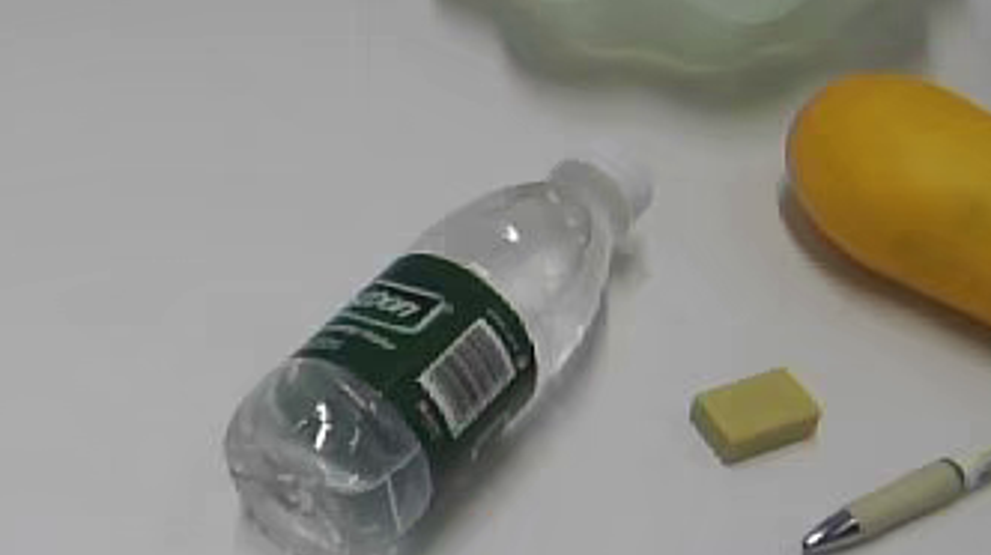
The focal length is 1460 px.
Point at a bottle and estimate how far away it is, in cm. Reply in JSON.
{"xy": [425, 365], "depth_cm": 39.8}
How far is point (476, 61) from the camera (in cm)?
58.6
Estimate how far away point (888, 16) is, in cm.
60.1
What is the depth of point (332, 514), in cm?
40.0
